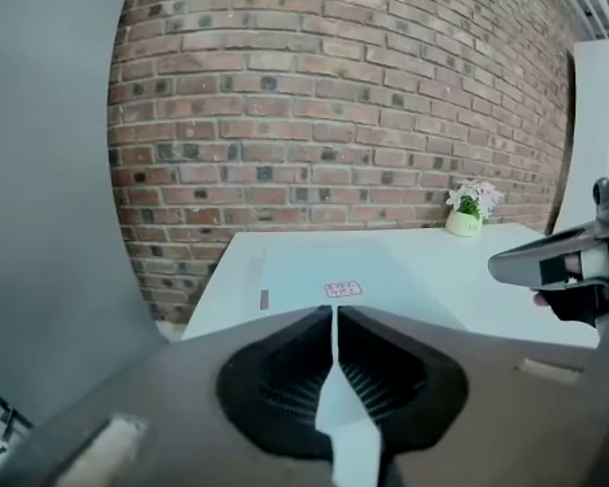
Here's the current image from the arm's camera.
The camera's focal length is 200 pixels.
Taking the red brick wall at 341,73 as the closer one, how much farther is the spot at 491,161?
5.9 inches

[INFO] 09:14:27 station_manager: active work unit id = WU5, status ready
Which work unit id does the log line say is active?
Work unit WU5

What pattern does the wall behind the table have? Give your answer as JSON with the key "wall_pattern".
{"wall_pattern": "rows of bricks with pale mortar lines"}

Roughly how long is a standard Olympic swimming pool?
An Olympic swimming pool is 50 metres long.

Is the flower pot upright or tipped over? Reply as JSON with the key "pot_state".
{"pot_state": "upright"}

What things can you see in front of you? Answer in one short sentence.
I can see a white table with a pale sheet on it, a small pot of flowers, a brick wall and parts of grippers.

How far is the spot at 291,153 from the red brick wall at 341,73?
9.9 inches

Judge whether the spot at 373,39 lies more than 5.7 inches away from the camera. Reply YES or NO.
YES

